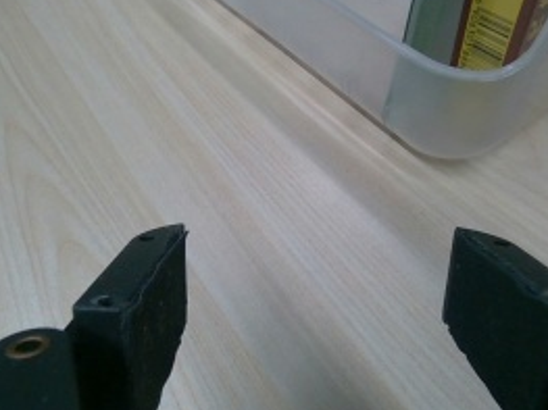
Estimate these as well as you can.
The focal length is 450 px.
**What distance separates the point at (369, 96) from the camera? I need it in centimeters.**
Judging by eye, the point at (369, 96) is 17.8 cm from the camera.

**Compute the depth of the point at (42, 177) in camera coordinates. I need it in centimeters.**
The distance between the lens and the point at (42, 177) is 20.0 cm.

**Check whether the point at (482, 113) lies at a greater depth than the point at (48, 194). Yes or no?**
No.

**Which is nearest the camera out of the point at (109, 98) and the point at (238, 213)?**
Measured from the camera, the closer of the point at (109, 98) and the point at (238, 213) is the point at (238, 213).

